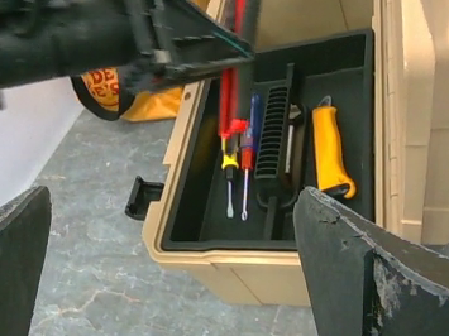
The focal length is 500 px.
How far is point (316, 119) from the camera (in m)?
0.55
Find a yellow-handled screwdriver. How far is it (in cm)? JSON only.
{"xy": [335, 182], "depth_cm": 48.8}
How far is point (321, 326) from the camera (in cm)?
12.5
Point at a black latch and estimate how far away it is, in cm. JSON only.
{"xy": [147, 192], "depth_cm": 59.9}
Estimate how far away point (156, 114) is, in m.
0.88
